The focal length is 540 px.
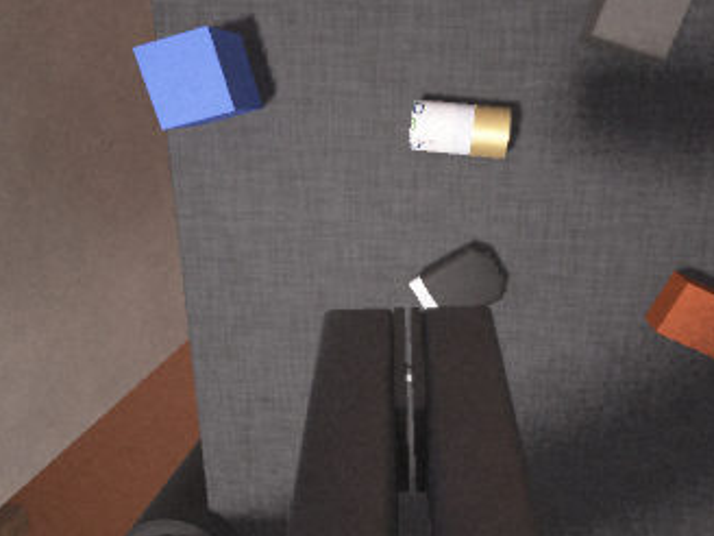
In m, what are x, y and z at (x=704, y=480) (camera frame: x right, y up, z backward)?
(0.225, -0.137, -0.328)

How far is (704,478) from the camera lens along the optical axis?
0.327 metres

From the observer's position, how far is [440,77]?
0.285 metres

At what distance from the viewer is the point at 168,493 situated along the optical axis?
425 millimetres

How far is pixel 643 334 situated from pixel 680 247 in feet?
0.185

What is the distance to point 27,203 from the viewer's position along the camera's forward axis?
57.4cm

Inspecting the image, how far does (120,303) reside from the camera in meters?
0.732

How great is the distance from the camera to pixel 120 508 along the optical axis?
4.807 ft

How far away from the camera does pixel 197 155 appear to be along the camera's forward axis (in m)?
0.325

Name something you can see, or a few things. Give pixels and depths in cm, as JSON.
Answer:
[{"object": "block", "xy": [638, 7], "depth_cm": 22.5}, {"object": "plug", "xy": [460, 279], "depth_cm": 30.4}, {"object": "battery", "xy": [460, 129], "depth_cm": 26.6}]

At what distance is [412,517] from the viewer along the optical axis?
37.8cm

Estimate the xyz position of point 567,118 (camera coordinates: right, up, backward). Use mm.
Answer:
(114, 81, -278)
